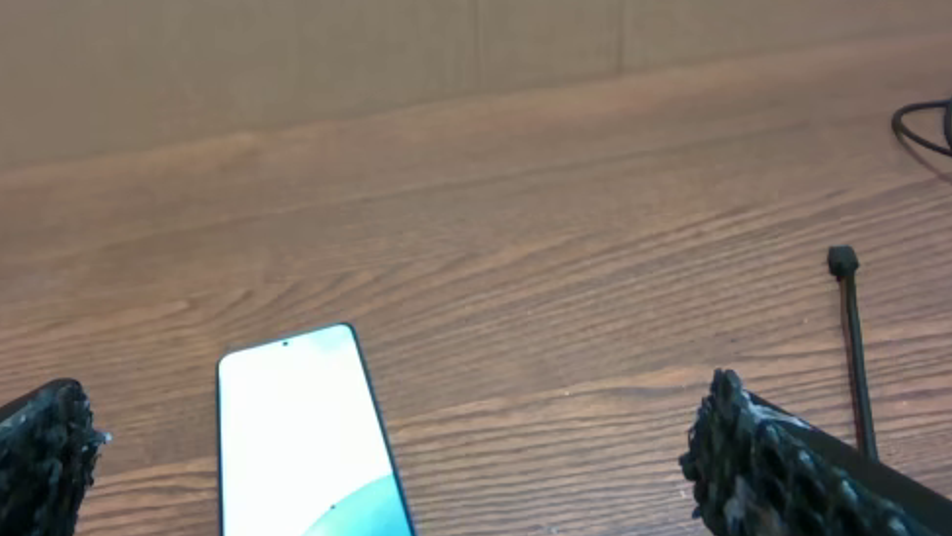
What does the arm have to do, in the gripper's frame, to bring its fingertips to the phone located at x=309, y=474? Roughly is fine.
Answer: Left: 40 mm, down: 155 mm and forward: 118 mm.
